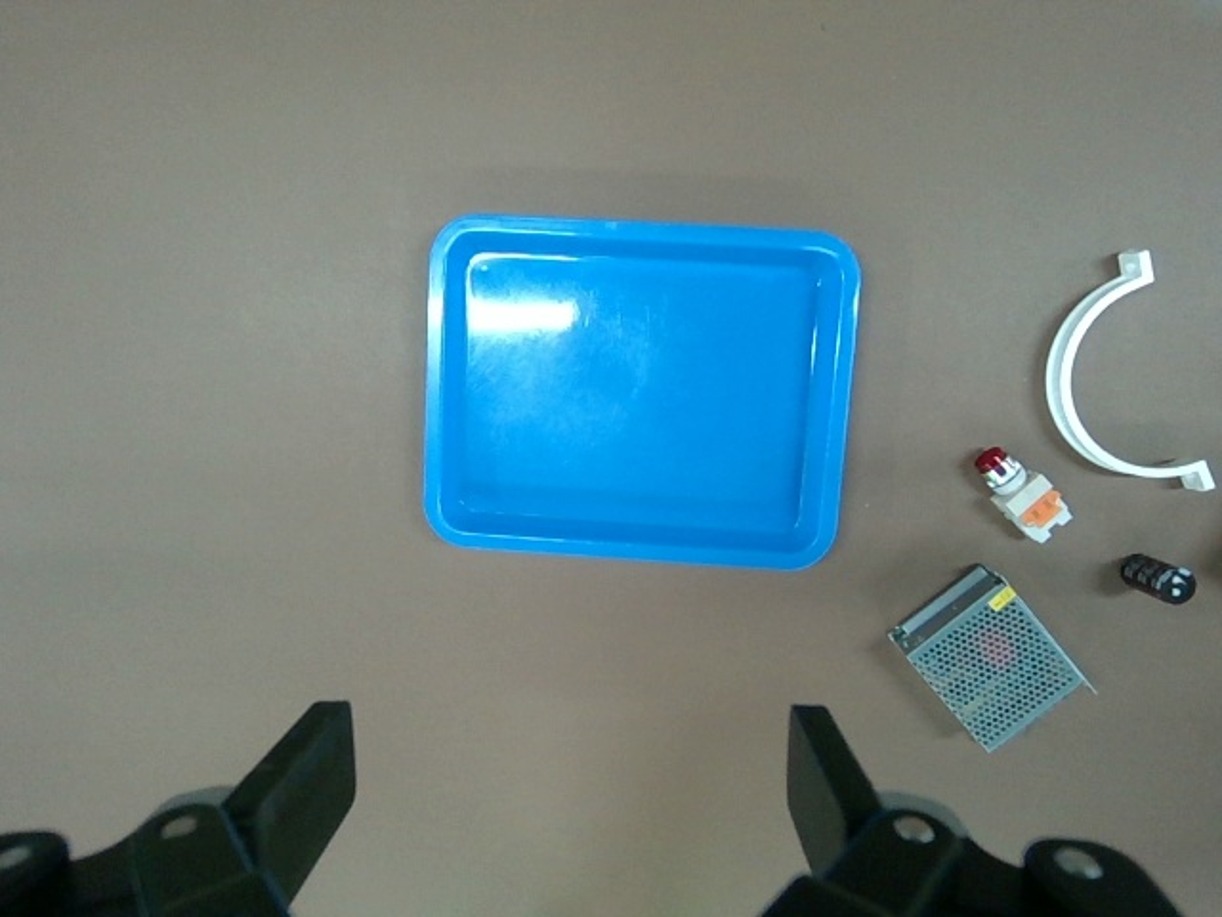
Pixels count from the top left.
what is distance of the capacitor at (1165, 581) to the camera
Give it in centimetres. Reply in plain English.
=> In this image, the depth of the capacitor at (1165, 581) is roughly 56.5 centimetres.
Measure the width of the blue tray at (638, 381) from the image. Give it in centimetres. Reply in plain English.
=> The real width of the blue tray at (638, 381) is roughly 33.1 centimetres.
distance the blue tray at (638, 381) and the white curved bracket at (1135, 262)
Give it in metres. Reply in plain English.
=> The distance of the blue tray at (638, 381) from the white curved bracket at (1135, 262) is about 0.390 metres.
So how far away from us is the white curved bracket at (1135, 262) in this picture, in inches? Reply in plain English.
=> Relative to the camera, the white curved bracket at (1135, 262) sits at a depth of 22.0 inches.
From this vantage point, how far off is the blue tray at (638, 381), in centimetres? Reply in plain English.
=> The blue tray at (638, 381) appears at a camera distance of 60.7 centimetres.
